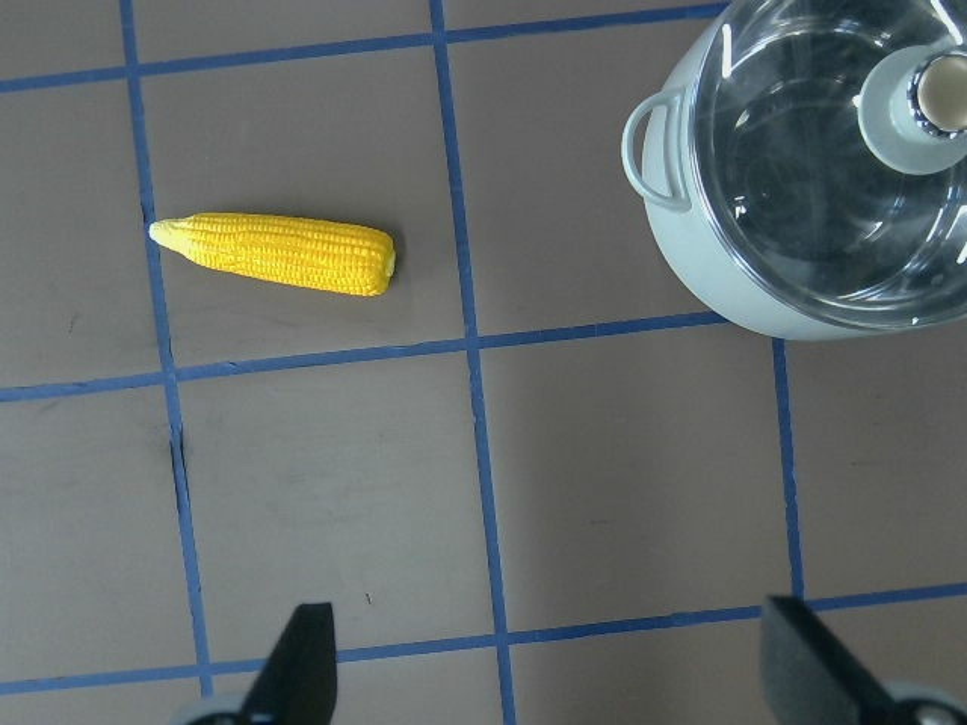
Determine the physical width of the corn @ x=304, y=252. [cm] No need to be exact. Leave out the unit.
5
